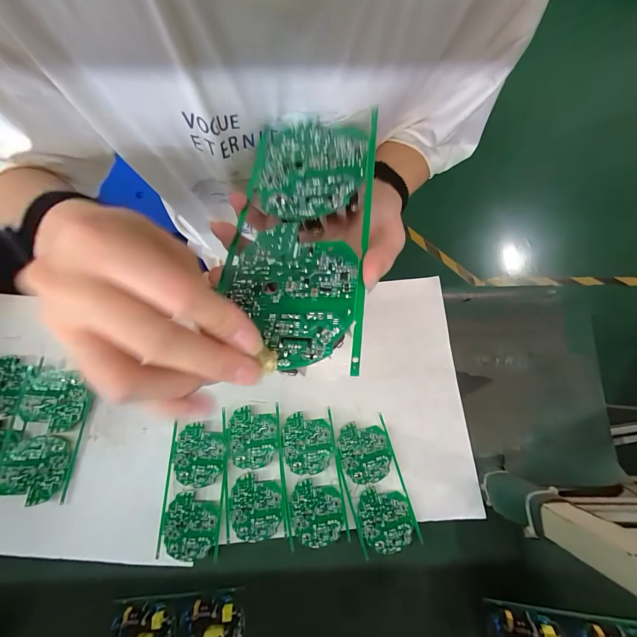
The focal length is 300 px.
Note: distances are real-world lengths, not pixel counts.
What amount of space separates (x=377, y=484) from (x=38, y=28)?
613 millimetres

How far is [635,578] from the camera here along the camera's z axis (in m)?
0.259

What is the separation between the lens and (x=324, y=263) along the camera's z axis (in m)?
0.183

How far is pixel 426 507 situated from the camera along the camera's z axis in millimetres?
479

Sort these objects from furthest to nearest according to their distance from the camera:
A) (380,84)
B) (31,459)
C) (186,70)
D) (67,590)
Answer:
(67,590) → (31,459) → (380,84) → (186,70)

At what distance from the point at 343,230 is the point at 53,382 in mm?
557

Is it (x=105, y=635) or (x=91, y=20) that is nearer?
(x=91, y=20)

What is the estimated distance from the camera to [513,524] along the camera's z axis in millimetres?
477

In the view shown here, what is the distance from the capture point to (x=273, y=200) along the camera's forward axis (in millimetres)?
215

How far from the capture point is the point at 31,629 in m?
0.475

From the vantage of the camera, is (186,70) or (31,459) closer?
(186,70)

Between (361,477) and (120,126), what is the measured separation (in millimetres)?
534

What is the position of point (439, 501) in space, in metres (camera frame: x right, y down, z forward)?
(0.198, 0.299, 0.487)

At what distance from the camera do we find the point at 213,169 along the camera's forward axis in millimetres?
265

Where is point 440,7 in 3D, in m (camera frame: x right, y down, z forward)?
(0.078, -0.199, 0.191)

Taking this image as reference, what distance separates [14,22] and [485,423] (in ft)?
2.267

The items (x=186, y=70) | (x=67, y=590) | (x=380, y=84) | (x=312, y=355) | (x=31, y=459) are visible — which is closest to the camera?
(x=312, y=355)

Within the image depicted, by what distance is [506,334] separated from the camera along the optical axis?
568mm

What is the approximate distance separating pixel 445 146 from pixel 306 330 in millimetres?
287

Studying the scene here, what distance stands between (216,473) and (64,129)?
47.3cm

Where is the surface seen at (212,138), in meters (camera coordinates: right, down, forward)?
(-0.083, -0.140, 0.233)

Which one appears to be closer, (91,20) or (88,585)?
(91,20)

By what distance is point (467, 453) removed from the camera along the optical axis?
0.514 m
